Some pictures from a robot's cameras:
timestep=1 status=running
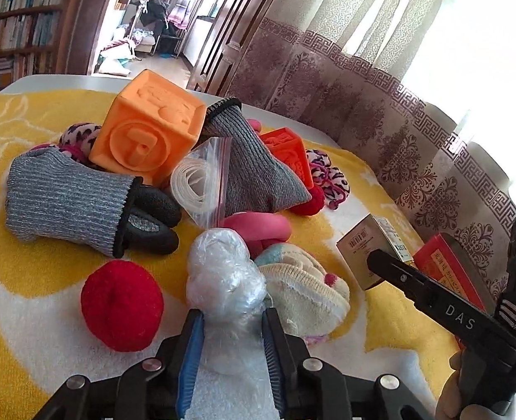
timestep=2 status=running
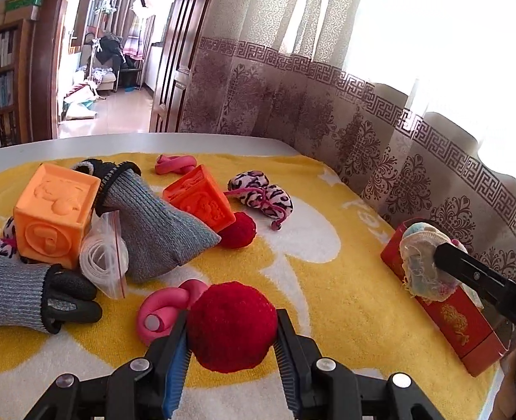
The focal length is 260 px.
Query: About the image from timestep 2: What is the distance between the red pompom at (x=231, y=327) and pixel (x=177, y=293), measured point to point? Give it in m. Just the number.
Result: 0.097
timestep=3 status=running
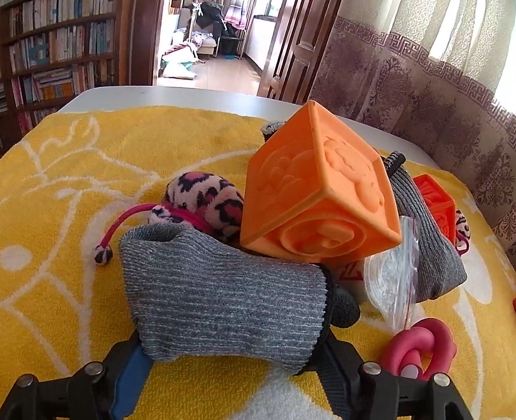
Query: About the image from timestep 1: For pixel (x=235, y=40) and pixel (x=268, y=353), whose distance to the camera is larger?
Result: pixel (x=235, y=40)
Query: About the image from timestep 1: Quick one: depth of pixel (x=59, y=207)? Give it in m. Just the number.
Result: 0.102
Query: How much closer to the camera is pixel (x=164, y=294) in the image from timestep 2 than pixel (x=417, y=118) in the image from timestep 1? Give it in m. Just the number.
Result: 0.359
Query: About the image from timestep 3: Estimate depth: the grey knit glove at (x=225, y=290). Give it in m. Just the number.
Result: 0.088
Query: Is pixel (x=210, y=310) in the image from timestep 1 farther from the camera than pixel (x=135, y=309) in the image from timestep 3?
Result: yes
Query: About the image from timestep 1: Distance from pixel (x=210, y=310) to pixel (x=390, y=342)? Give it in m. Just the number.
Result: 0.180
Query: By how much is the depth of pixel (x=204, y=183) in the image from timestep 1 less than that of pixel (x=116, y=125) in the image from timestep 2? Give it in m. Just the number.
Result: 2.247
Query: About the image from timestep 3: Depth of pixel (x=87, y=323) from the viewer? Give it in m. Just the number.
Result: 0.102
